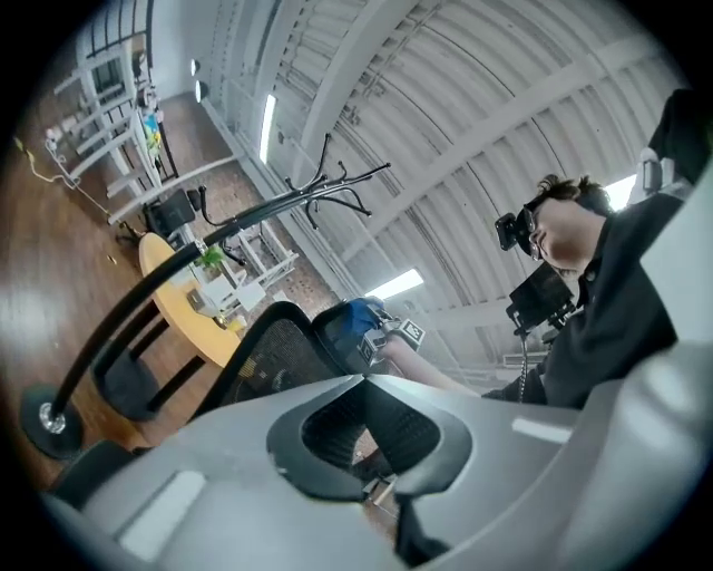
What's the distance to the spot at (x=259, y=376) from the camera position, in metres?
0.31
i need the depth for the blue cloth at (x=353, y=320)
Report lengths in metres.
0.48
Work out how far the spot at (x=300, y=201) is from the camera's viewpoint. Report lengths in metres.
0.55
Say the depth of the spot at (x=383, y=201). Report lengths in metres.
2.13
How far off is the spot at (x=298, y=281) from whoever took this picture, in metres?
2.99
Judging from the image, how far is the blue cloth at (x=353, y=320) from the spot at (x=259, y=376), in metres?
0.28
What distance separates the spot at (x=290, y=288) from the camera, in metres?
2.88
